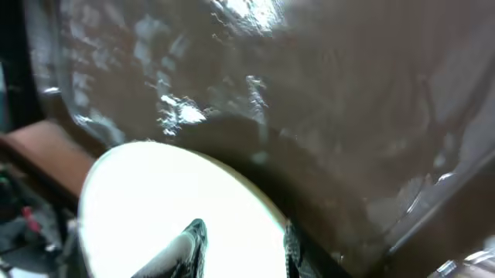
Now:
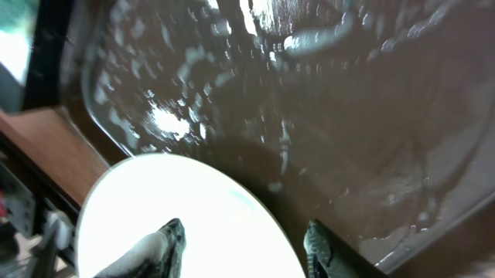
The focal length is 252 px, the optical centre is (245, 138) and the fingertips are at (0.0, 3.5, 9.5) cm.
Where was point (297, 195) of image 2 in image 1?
[284, 163]
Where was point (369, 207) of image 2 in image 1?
[371, 160]
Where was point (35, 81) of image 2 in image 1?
[16, 97]
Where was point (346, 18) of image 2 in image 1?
out of view
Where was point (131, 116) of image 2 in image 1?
[111, 113]
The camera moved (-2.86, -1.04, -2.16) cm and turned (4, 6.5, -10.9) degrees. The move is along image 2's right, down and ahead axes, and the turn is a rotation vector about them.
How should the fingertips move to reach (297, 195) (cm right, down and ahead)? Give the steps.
Match in image 1: (284, 163)
Lens distortion: small
Without the rotation = (284, 163) rotated by (-4, -6.5, 10.9) degrees = (248, 185)
Shift in x = 248 − 297 = -49 px
Pixels from centre = 248 − 245 = 3 px
Depth = (focal length × move right − pixels from centre × move ahead) / shift = (252 × (-2.86) − 3 × (-2.16)) / (-49) = (-720.72 − (-6.48)) / (-49) = -714.24 / (-49) = 14.6 cm
Right of the camera = (x − centre x) × depth / focal length = (297 − 245) × 14.6 / 252 = 3.0 cm
Down from the camera = (y − centre y) × depth / focal length = (195 − 138) × 14.6 / 252 = 3.3 cm
Offset = (right, down, depth) − fingertips = (3.0, 3.3, 14.6) − (0.0, 3.5, 9.5) = (3.0, -0.2, 5.1) cm
Between the fingers? no
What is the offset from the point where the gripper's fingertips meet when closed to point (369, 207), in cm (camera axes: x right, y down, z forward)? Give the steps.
Match in image 1: (371, 160)
Lens distortion: small
Without the rotation = (371, 160) rotated by (-4, -6.5, 10.9) degrees = (331, 196)
Shift in x = 331 − 369 = -38 px
Pixels from centre = 331 − 245 = 86 px
Depth = (focal length × move right − pixels from centre × move ahead) / shift = (252 × (-2.86) − 86 × (-2.16)) / (-38) = (-720.72 − (-185.76)) / (-38) = -534.96 / (-38) = 14.1 cm
Right of the camera = (x − centre x) × depth / focal length = (369 − 245) × 14.1 / 252 = 6.9 cm
Down from the camera = (y − centre y) × depth / focal length = (207 − 138) × 14.1 / 252 = 3.9 cm
Offset = (right, down, depth) − fingertips = (6.9, 3.9, 14.1) − (0.0, 3.5, 9.5) = (6.9, 0.4, 4.6) cm
Between the fingers? no
